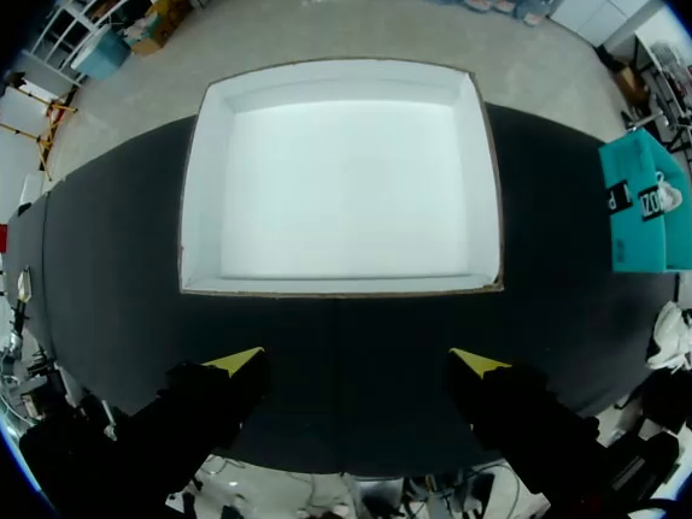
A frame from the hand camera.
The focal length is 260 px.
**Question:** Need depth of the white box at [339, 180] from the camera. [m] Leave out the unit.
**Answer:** 0.351

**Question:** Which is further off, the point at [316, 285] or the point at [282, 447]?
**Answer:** point at [282, 447]

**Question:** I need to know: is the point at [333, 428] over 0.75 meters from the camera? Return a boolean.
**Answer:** False

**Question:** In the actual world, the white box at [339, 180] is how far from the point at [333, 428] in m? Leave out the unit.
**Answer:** 0.394

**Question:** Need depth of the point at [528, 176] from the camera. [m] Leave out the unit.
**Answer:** 0.333

